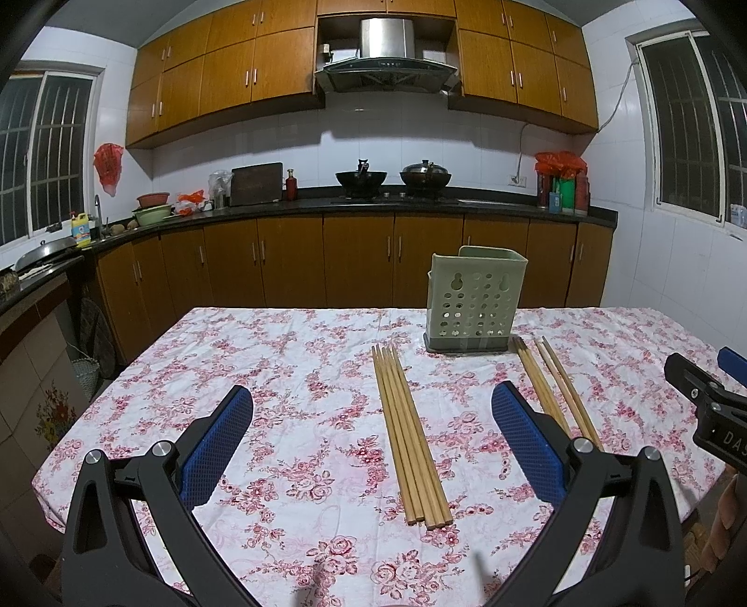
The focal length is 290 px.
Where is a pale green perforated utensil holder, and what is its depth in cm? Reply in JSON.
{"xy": [475, 287], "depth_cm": 36.7}
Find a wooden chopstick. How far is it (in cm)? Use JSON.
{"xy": [447, 517], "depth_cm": 17.3}
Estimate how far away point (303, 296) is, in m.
1.65
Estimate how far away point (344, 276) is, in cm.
159.7
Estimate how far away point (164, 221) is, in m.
1.65
